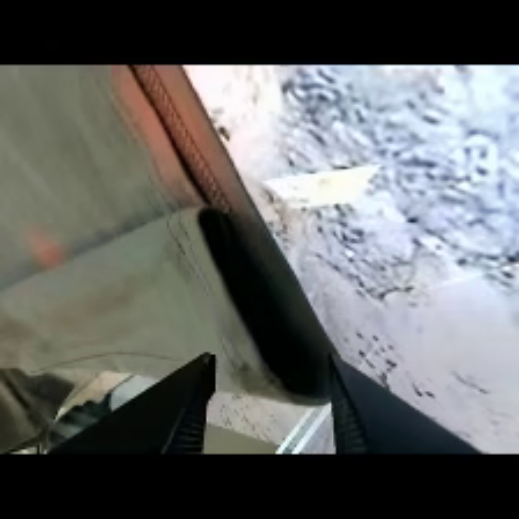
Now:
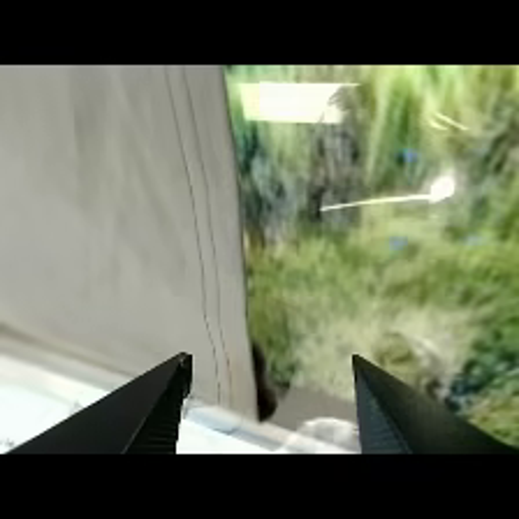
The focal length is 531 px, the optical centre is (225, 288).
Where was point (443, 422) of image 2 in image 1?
on the gripper
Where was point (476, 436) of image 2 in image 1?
on the gripper
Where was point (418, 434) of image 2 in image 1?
on the gripper
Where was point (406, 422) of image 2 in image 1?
on the gripper
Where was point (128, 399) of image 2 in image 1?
on the gripper
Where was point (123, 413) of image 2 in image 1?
on the gripper
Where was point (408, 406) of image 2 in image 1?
on the gripper
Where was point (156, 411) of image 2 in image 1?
on the gripper
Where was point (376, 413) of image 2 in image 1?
on the gripper
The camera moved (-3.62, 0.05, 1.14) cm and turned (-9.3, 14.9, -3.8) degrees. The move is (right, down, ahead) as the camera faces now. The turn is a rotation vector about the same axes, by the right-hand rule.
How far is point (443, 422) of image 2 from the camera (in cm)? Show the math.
Match in image 1: it moves with the camera, so can't triangulate
Depth: about 11.6 cm
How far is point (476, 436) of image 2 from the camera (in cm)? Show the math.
Match in image 1: it moves with the camera, so can't triangulate
Depth: about 11.0 cm
